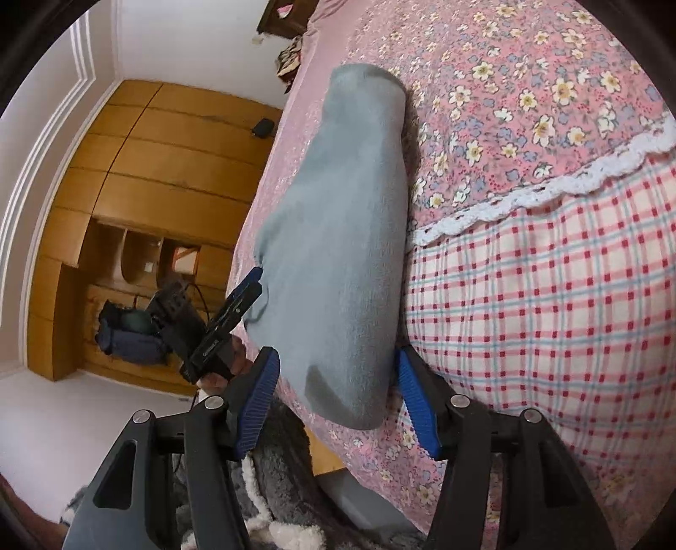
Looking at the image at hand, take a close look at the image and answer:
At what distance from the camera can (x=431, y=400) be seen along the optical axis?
78 mm

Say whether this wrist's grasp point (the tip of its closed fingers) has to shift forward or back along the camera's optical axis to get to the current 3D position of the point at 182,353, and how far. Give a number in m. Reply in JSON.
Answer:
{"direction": "forward", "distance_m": 0.129}

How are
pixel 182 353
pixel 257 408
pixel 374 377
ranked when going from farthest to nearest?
pixel 182 353 > pixel 374 377 > pixel 257 408

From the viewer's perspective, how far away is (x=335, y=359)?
135 millimetres

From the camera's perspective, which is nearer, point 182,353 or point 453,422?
point 453,422

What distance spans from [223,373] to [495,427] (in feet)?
0.960

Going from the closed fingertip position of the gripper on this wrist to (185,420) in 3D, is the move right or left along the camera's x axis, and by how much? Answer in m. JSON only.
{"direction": "left", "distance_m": 0.049}

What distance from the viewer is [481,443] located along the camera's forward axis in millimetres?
55

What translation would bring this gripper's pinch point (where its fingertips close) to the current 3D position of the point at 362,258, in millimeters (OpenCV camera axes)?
(13, -49, 5)

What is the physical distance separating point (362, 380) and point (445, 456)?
0.066m

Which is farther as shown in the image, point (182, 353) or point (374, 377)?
point (182, 353)

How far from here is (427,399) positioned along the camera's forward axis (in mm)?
80

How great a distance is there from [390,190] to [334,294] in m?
0.066

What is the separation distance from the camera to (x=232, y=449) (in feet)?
0.189

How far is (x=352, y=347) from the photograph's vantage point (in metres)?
0.127

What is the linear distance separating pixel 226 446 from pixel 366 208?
5.00 inches

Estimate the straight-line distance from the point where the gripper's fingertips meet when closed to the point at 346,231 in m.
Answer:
0.069

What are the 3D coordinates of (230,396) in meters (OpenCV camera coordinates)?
(-0.037, 0.040, 0.079)

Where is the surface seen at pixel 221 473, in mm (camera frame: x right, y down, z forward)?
(-28, 47, 46)

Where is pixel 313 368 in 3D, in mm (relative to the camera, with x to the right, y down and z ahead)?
(-14, 51, 148)

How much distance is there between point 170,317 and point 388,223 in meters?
0.257

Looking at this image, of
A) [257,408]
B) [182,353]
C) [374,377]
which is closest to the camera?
[257,408]

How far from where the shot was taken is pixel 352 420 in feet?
0.414

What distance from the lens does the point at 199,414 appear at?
67 mm

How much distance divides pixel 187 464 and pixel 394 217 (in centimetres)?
13.8

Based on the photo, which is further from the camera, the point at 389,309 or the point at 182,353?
the point at 182,353

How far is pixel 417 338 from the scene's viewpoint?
0.406 ft
